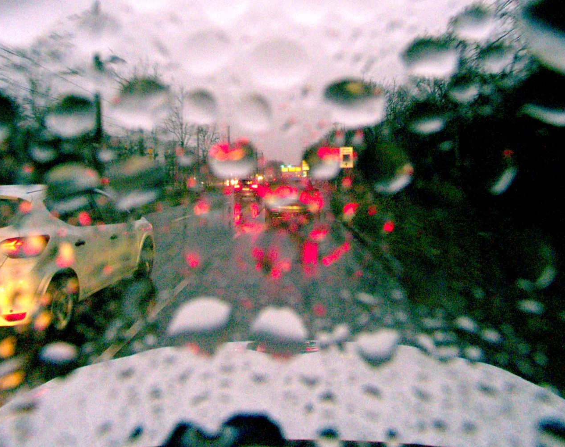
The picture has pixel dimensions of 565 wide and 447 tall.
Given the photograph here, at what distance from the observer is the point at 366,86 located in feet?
113

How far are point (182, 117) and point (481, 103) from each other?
20336 mm

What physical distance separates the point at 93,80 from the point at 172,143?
12005 mm

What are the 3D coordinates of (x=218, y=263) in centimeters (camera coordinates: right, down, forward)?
(-117, 71, 799)

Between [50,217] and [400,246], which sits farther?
[400,246]

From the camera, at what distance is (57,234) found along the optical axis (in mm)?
4301

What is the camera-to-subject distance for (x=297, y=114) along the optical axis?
3559 cm

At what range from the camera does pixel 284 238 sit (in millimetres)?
13802

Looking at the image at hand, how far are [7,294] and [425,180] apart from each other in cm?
1899

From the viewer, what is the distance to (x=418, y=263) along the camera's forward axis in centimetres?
728

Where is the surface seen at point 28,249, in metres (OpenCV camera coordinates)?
(-2.20, 0.21, 3.76)

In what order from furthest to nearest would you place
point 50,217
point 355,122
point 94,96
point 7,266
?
point 355,122 > point 94,96 > point 50,217 > point 7,266

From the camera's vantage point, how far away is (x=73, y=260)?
4.38 meters

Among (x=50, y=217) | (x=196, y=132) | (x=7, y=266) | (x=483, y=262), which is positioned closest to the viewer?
(x=7, y=266)

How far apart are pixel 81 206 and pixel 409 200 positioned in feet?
52.1

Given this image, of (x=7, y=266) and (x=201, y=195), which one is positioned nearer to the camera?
(x=7, y=266)

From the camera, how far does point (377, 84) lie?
112ft

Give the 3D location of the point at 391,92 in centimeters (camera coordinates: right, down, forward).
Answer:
(892, -1056, 3452)

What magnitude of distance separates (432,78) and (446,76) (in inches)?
28.1

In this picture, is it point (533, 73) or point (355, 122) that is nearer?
point (533, 73)

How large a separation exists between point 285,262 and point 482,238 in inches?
245

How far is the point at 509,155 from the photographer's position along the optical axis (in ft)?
41.1

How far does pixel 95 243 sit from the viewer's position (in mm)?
4912
